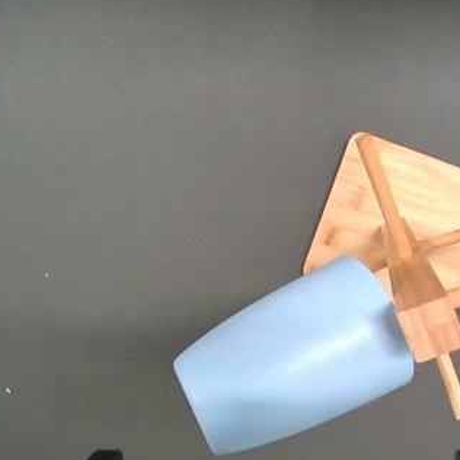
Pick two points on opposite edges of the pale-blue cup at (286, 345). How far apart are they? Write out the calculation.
Physical size ≈ 6.9 cm
Endpoints: (262, 298), (324, 420)
Size in the image = √((324 − 262)² + (420 − 298)²) = 137 px
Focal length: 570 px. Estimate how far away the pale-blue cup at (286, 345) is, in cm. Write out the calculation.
Depth = focal length × physical size / size in the image = 570 × 6.9 / 137 = 28.7 cm
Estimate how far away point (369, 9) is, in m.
0.544
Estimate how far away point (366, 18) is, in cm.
54.6
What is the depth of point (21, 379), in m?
0.649
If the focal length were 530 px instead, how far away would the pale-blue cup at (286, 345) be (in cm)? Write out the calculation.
Depth = focal length × physical size / size in the image = 530 × 6.9 / 137 = 26.7 cm
